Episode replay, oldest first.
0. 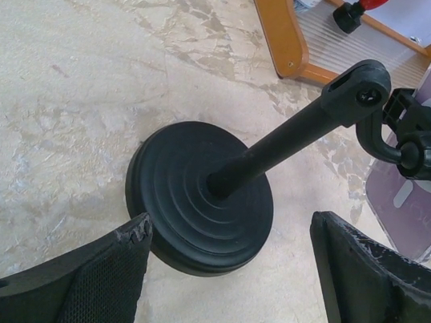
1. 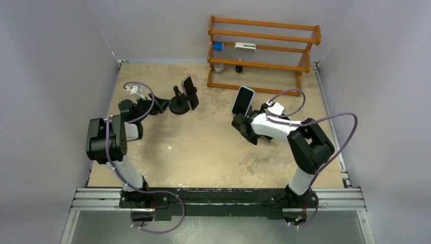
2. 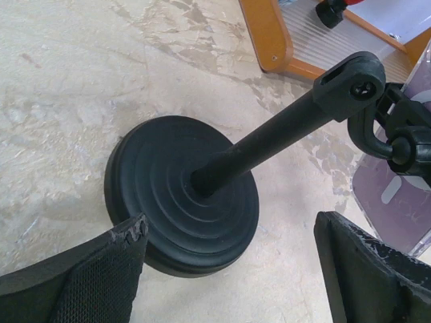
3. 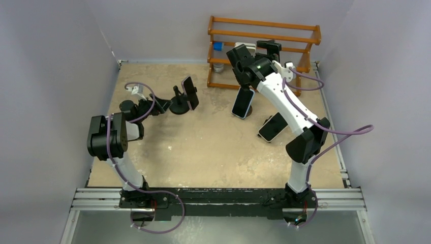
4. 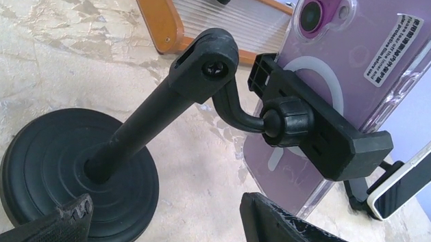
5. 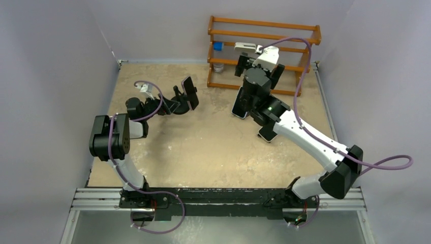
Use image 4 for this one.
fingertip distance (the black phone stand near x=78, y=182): 8.0 centimetres.
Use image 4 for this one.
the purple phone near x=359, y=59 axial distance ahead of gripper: 3.6 centimetres.
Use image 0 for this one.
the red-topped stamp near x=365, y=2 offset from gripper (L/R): Right: 15.9 centimetres.
